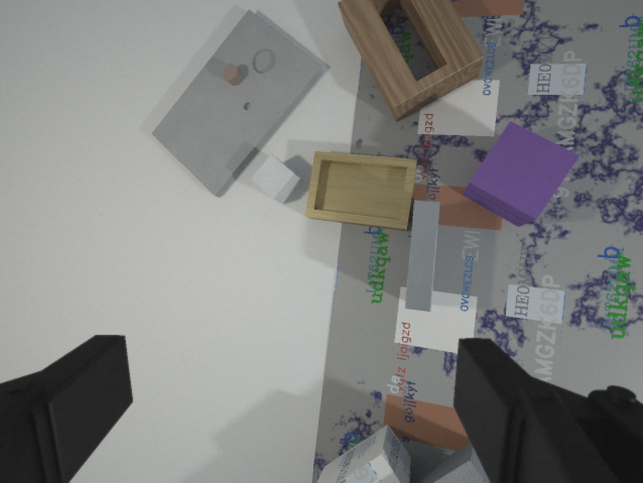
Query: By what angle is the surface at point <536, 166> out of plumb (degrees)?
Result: About 90°
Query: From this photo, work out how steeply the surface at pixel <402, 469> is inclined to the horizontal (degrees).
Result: About 90°
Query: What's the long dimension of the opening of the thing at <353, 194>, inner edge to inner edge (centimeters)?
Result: About 8 cm
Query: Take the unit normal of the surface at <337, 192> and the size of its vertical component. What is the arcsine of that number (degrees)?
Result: About 90°
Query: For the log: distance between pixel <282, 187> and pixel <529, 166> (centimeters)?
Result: About 20 cm
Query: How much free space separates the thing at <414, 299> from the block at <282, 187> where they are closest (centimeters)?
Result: About 11 cm
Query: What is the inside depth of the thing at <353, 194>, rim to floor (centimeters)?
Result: About 1 cm
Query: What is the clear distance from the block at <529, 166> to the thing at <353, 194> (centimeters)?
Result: About 4 cm
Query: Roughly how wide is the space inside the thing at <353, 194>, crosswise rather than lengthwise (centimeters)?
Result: About 5 cm
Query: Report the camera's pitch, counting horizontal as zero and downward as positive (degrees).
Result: About 75°
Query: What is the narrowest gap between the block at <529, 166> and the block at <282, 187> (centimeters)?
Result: About 15 cm
